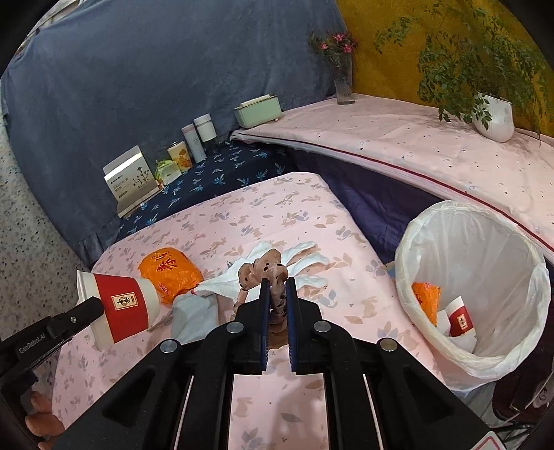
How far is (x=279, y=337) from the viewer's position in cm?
12.6

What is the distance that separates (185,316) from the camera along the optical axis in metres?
0.23

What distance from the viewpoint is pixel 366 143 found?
1.356ft

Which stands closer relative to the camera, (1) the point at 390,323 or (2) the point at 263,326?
(2) the point at 263,326

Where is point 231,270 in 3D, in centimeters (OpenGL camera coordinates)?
(-6.0, -4.9, -27.2)

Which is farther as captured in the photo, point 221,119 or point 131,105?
point 221,119

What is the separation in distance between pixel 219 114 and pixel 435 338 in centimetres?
109.3

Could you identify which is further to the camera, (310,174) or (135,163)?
(135,163)

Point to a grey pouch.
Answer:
[194, 320]

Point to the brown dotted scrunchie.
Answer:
[265,273]

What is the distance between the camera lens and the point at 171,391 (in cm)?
4.7

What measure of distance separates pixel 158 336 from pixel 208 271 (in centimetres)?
12.8

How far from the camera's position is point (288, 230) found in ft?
1.10

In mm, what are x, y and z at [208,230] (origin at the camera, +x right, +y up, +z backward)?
(-135, 4, -399)

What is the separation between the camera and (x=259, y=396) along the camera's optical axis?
16.2 cm

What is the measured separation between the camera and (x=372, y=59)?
724 millimetres

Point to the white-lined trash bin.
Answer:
[473, 286]

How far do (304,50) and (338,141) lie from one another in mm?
826

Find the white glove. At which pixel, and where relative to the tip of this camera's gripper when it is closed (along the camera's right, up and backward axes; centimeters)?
(308, 261), offset (3.6, 0.1, -13.4)

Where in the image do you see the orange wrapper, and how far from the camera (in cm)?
[170,271], 28.8 cm

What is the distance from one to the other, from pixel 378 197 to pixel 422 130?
0.846 feet

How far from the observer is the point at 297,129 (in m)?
0.61
